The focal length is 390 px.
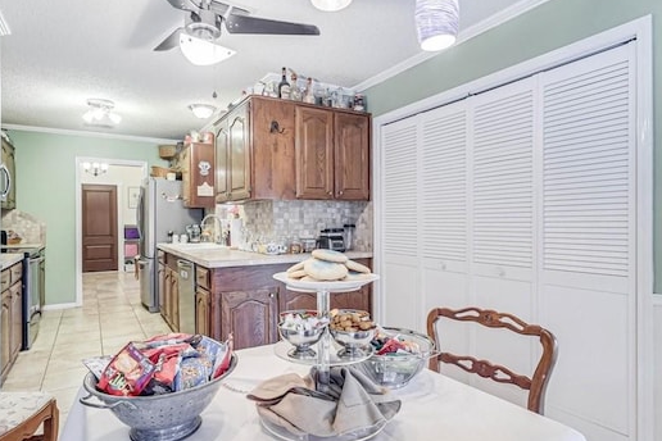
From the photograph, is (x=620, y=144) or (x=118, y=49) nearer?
(x=620, y=144)

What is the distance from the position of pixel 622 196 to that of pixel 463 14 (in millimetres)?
1438

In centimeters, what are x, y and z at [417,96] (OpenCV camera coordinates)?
(68, -98, 320)

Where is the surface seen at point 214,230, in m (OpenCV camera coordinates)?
(-1.53, 0.13, 5.07)

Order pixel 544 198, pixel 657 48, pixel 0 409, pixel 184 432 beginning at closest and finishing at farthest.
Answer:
pixel 184 432 < pixel 0 409 < pixel 657 48 < pixel 544 198

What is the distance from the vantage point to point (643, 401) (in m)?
1.87

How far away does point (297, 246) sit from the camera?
11.4ft

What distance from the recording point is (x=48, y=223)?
5.17 meters

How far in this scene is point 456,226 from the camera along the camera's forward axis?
2.85 m

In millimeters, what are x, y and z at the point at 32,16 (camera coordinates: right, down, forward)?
(-1887, -1288, 2458)

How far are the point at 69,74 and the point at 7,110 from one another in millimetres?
1718

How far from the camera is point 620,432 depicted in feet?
6.46

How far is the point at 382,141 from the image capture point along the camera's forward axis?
3581 mm

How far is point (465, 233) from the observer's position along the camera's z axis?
2.77 metres

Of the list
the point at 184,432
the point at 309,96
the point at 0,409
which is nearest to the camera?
the point at 184,432

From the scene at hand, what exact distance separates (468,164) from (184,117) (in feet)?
11.8

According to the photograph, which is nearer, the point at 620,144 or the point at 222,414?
the point at 222,414

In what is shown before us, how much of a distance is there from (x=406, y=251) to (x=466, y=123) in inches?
43.5

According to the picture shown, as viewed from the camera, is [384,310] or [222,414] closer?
[222,414]

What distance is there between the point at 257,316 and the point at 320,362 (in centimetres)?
213

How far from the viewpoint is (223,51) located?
7.35 ft

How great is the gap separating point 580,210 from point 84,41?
3.40 metres

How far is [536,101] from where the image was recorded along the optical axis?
237 cm
